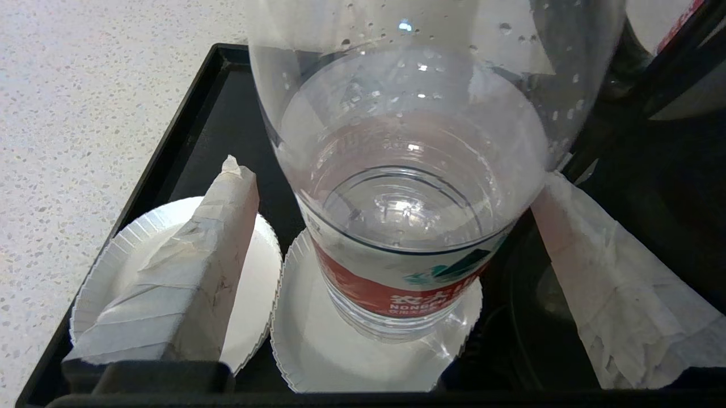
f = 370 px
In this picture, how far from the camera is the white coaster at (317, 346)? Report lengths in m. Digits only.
0.156

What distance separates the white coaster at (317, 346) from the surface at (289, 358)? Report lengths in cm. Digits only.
1.3

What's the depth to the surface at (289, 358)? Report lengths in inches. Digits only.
6.1

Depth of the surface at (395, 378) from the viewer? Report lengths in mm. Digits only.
149

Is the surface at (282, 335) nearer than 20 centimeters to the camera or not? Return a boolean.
True

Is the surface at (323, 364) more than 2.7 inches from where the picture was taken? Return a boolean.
True

